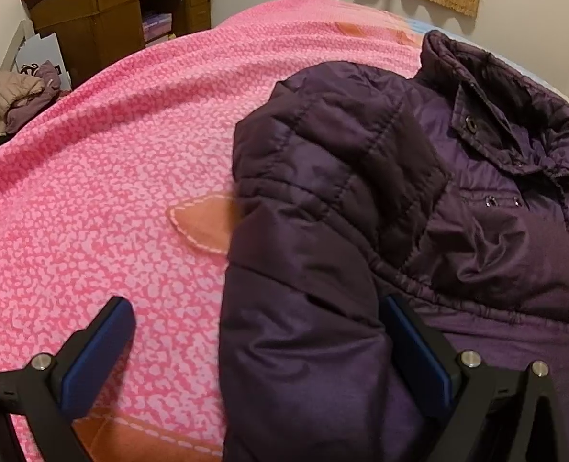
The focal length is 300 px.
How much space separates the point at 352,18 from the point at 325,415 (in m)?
0.642

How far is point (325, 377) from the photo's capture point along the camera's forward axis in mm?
77

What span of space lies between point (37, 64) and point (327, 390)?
1618 mm

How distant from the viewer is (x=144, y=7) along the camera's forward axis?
1150mm

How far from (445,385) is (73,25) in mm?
1499

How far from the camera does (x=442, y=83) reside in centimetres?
21.4

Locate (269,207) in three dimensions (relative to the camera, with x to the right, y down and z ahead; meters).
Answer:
(-0.005, -0.008, 0.103)

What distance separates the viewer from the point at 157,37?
1.235 meters

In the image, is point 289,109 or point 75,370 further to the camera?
point 289,109

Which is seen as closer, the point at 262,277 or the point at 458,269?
the point at 262,277

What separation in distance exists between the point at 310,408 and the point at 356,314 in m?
0.035

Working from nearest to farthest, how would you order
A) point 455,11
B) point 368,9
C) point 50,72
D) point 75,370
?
point 75,370
point 368,9
point 50,72
point 455,11

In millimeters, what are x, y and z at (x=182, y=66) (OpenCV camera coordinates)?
(-91, -150, 224)

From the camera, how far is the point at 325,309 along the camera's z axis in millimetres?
90

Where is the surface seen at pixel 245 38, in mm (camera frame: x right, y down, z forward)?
(-39, -220, 281)

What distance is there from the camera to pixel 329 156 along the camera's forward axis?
0.108m

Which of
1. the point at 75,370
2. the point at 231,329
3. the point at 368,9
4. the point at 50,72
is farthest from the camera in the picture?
the point at 50,72

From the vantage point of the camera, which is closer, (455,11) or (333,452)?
(333,452)

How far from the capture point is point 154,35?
1.197 metres

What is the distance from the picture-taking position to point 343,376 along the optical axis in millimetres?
78

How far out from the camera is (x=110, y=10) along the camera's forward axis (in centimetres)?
79.6

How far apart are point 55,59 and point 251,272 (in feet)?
4.987

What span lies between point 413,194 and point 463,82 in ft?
0.523
